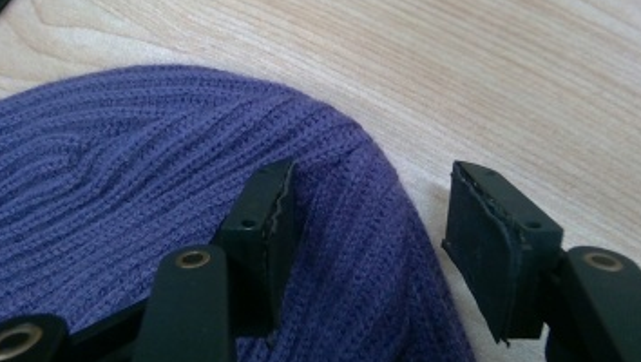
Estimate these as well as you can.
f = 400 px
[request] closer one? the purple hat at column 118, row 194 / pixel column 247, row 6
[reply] the purple hat at column 118, row 194
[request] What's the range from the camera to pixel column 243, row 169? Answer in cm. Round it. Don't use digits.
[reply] eleven centimetres
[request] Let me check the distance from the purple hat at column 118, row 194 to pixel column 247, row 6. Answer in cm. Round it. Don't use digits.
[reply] eight centimetres
